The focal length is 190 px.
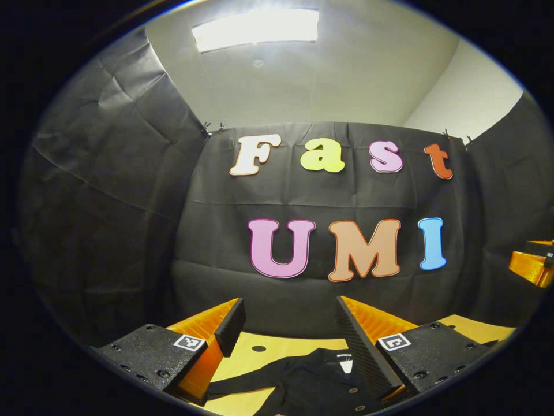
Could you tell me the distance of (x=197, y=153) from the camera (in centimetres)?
104.9

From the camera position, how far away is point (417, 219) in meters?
0.645

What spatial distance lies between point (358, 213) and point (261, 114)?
216.8cm

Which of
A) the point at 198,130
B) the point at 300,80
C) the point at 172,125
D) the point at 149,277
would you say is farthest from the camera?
the point at 300,80

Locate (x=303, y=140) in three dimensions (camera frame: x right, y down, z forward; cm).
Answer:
(14.4, -43.7, 97.1)

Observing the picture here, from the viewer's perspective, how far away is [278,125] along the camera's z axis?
1072mm

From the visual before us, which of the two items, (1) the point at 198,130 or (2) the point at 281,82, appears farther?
(2) the point at 281,82

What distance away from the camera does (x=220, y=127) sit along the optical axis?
4.075 ft

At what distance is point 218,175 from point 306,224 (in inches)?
23.52

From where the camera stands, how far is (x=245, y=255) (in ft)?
2.585

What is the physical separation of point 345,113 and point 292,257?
2.199 metres

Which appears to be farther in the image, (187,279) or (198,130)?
(198,130)

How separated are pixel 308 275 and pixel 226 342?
659 millimetres

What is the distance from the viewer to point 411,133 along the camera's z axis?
2.687 feet

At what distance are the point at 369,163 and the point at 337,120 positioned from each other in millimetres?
1737

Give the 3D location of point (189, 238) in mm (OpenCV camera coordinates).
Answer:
(-462, 181, 871)

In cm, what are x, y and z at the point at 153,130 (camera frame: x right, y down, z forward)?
(-56.8, -39.6, 61.8)

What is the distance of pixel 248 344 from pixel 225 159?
1092 mm

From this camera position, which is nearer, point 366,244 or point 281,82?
point 366,244

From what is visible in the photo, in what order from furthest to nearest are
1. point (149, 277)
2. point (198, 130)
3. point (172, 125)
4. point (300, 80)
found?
point (300, 80), point (198, 130), point (172, 125), point (149, 277)

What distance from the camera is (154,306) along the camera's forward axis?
1.939 ft

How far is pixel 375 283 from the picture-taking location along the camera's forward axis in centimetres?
61.4

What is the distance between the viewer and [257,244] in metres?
0.795
